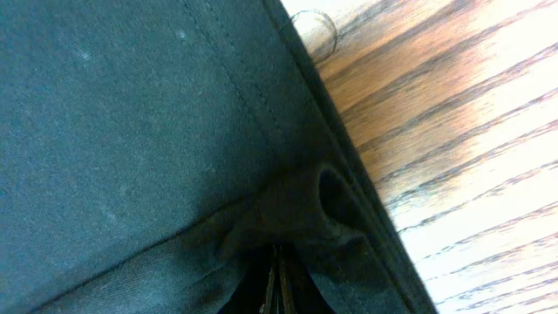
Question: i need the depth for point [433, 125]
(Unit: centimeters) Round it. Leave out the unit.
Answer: 8

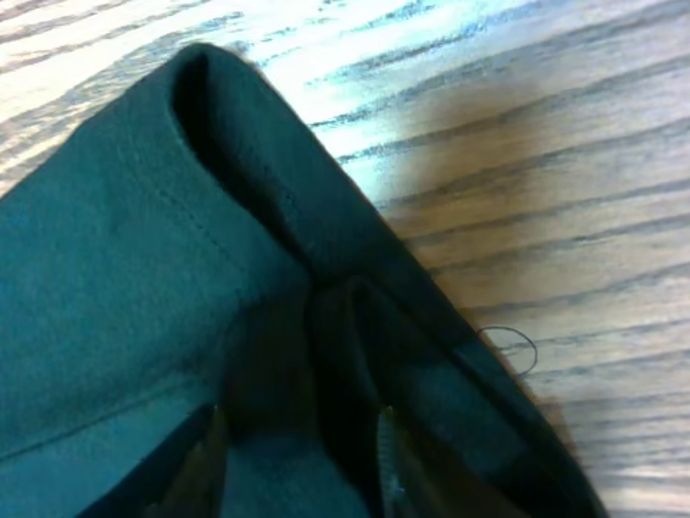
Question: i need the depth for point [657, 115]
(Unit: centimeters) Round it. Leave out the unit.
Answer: 9

